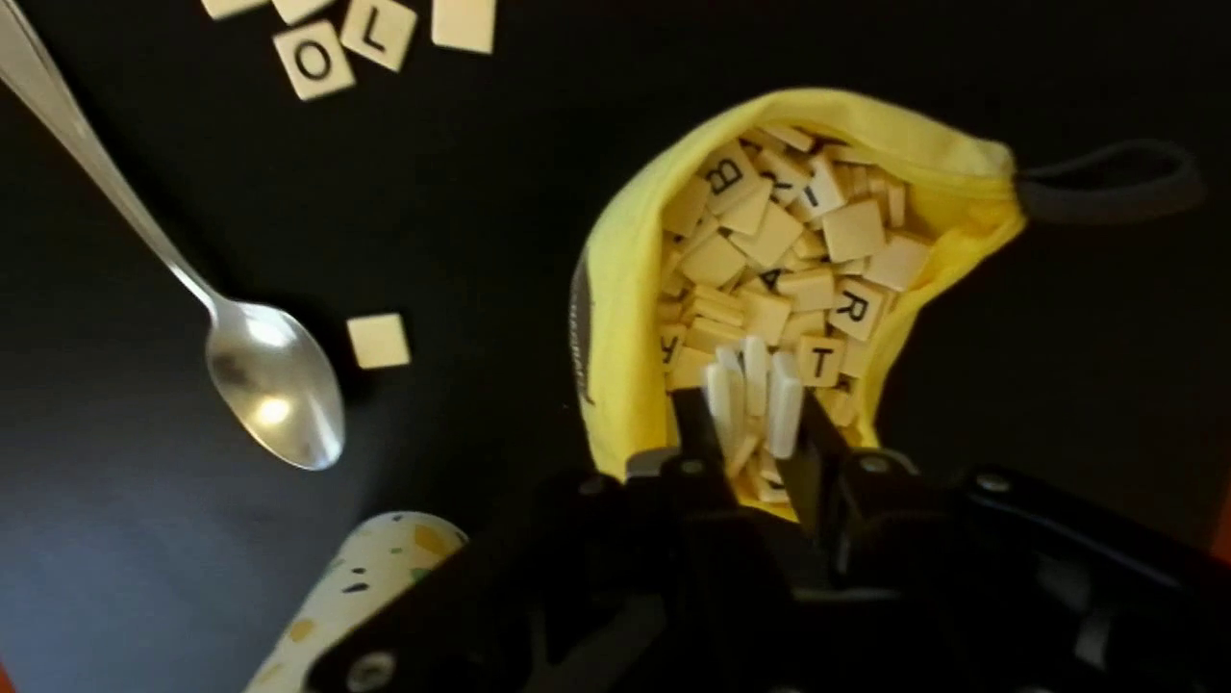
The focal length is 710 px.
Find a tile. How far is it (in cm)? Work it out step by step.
Position in the image: (314, 64)
Edges: (286, 71), (342, 49)
Span in pixels = √((342 − 286)² + (71 − 49)²) = 60 px
True span ≈ 1.9 cm
Distance from the camera = focal length × true span / span in pixels = 710 × 1.9 / 60 = 22.5 cm
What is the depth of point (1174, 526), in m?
0.324
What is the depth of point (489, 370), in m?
0.267
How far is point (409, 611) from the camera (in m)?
0.091
